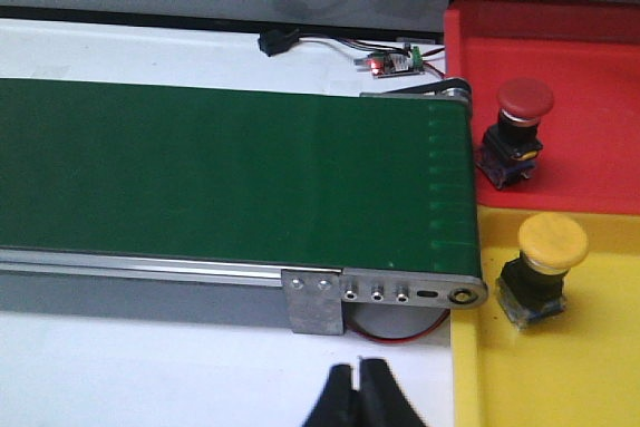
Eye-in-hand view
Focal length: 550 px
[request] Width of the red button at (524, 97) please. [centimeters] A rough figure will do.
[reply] Close to 4 centimeters.
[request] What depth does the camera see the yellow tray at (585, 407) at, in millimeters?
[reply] About 324 millimeters.
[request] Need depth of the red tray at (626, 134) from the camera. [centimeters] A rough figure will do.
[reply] 46 centimeters from the camera.
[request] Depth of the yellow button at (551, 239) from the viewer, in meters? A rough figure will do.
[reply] 0.30 meters, roughly.
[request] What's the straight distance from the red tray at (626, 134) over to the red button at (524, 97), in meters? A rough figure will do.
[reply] Somewhere around 0.14 meters.
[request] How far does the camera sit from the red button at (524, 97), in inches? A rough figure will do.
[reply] Close to 15 inches.
